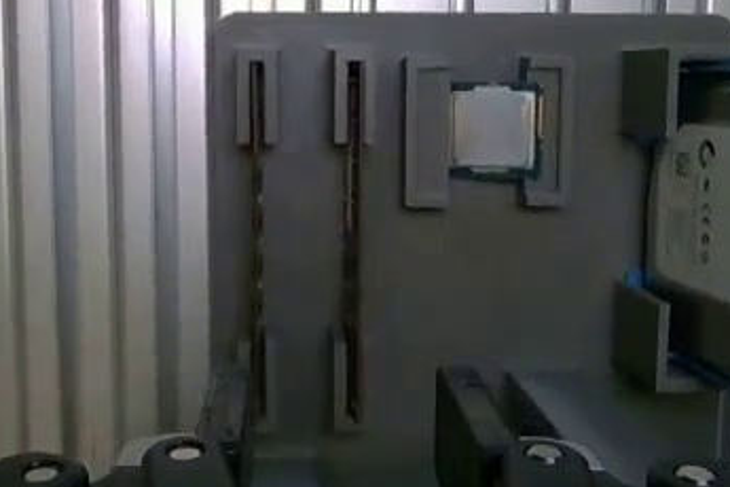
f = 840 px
### Cutting a strip off one side of this photo to lose the small square chip at (496, 128) but keep the ram, which side should I cut, left or right?
A: right B: left
A

### Sweeping sideways from the photo's centre, which direction gets you to the small square chip at (496, 128) before you hit the edge, left or right?
A: right B: left
A

### If the photo were mistakenly rotated 180 degrees and then flipped top-to-bottom, which side of centre would the gray holder at (496, 322) be on, right or left?
A: right B: left
B

